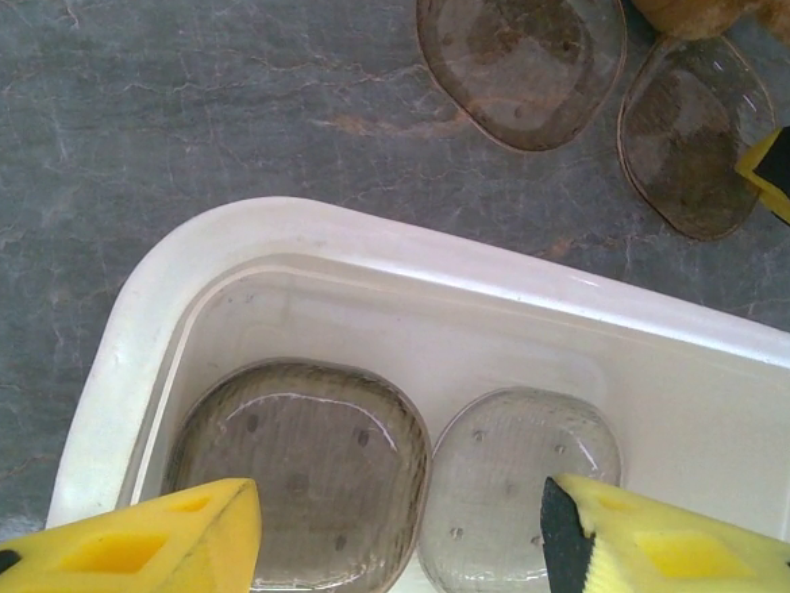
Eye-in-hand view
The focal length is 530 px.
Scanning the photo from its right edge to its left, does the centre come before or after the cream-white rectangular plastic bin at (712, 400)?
after
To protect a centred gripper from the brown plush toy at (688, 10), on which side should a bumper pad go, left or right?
right
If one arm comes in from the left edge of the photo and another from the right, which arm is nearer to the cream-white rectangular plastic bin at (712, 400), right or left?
right
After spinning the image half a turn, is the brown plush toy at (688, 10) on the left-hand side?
yes
